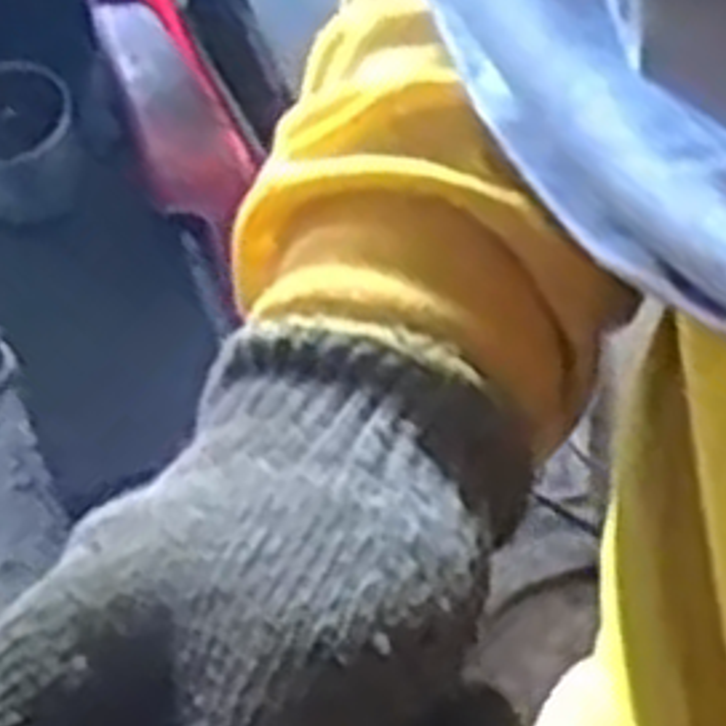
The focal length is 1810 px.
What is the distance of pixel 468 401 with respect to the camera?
12.64 inches

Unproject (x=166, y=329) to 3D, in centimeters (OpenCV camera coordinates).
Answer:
(-16.1, -2.7, 148.5)

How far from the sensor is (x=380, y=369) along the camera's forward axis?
316 mm

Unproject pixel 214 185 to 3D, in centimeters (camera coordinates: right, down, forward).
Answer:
(-10.6, -12.7, 130.1)

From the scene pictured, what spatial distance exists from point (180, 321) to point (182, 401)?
0.067m

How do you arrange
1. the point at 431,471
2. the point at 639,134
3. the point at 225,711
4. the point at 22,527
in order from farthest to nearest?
1. the point at 22,527
2. the point at 431,471
3. the point at 225,711
4. the point at 639,134

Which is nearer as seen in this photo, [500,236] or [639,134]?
[639,134]

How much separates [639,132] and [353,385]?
3.65 inches

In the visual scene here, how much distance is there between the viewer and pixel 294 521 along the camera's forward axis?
28.6cm

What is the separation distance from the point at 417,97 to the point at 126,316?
109.7 centimetres

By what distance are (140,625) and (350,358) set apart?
6.5 centimetres

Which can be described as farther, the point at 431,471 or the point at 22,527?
the point at 22,527

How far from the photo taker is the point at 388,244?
33.2 centimetres

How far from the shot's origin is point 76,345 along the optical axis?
4.520 feet

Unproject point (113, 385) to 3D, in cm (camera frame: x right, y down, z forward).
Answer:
(-19.7, 1.8, 142.5)

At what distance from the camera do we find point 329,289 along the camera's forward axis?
1.081ft

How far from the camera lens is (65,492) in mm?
1411

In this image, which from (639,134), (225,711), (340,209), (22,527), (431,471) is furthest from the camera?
(22,527)

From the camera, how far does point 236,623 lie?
272 mm

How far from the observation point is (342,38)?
0.378 meters

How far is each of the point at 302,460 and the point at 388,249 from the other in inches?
2.01

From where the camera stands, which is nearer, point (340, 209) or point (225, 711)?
point (225, 711)

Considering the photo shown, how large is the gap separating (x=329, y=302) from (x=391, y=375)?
0.020m
